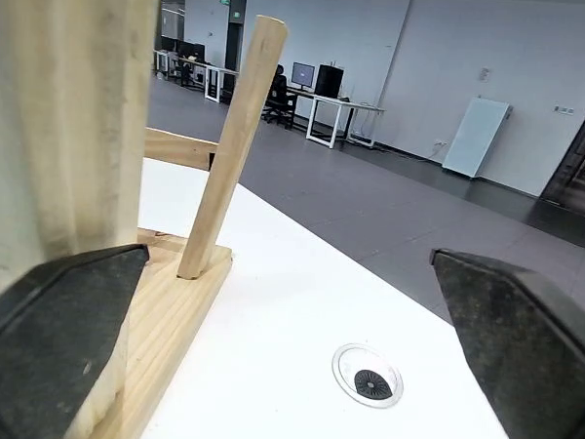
Question: Which one is more in the foreground, pixel x=260, y=65 or pixel x=487, y=281?
Answer: Pixel x=487, y=281.

Question: Are the camera and pixel x=210, y=376 separated by more than 10cm? Answer yes or no.
Answer: Yes.

Question: Along the viewing direction, how far away is pixel x=229, y=403? Answer in cm.
Answer: 18.9cm.

Question: Looking at this photo, what's the depth of pixel x=471, y=352? Answer in cm.
Answer: 7.4cm.

Question: What depth would a depth sensor at the camera report for pixel x=253, y=363? Answer in cm.
Answer: 22.0cm.

Question: How far into the scene is pixel x=196, y=366, counting from the camera? Answer in cm.
Answer: 20.8cm.

Question: Not the pixel distance, the real one: how far is pixel x=229, y=403 from pixel x=260, y=65? Answer in cm.
Answer: 20.4cm.

